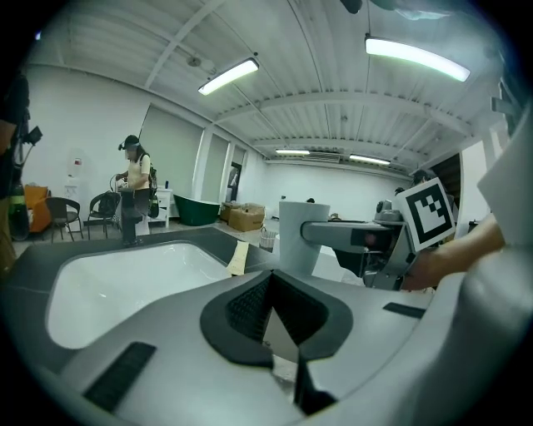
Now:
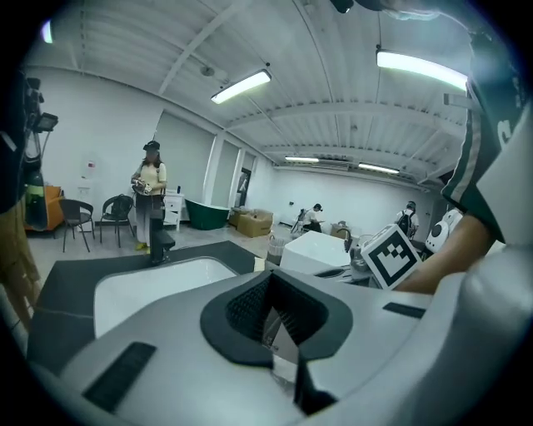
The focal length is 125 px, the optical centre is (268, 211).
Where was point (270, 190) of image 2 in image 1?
[261, 184]
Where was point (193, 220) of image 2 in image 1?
[183, 216]
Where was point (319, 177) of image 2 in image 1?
[310, 170]
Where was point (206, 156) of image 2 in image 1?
[195, 151]
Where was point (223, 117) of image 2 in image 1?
[211, 110]
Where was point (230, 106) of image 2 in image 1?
[218, 98]
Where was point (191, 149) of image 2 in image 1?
[179, 143]
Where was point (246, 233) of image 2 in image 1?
[238, 227]
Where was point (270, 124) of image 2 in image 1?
[259, 116]
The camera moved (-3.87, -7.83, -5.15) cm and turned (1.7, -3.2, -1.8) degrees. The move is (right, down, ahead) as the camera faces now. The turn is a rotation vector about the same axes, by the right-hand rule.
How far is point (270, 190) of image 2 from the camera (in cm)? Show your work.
Same point in image 1: (261, 184)
Lens distortion: small
Without the rotation = (261, 184) rotated by (-1.7, 3.2, 1.8) degrees = (269, 188)
Parallax in y = 188 - 190 = -2 px, too small to triangulate
Estimated depth ~ 563.3 cm
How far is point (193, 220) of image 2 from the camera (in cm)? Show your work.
Same point in image 1: (183, 216)
Lens distortion: too large to triangulate
Estimated depth ~ 269.6 cm
